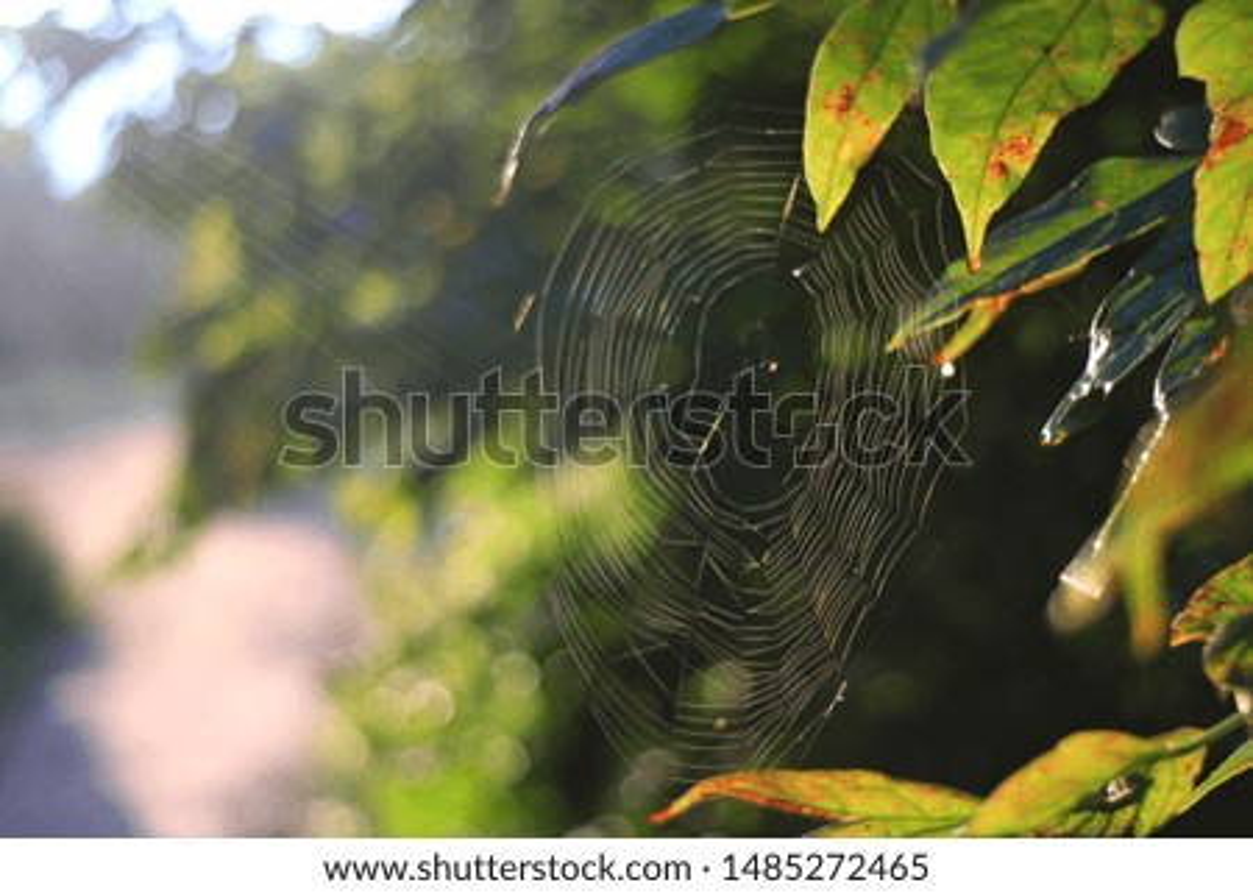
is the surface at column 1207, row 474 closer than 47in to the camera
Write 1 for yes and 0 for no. 1
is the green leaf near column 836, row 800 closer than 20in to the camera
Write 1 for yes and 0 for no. 0
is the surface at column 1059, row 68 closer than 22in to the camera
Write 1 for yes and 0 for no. 0
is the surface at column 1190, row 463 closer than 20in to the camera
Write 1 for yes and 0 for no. 0
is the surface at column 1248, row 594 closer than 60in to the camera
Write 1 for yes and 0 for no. 1
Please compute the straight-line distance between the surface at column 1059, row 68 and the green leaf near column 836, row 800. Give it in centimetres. 21.0
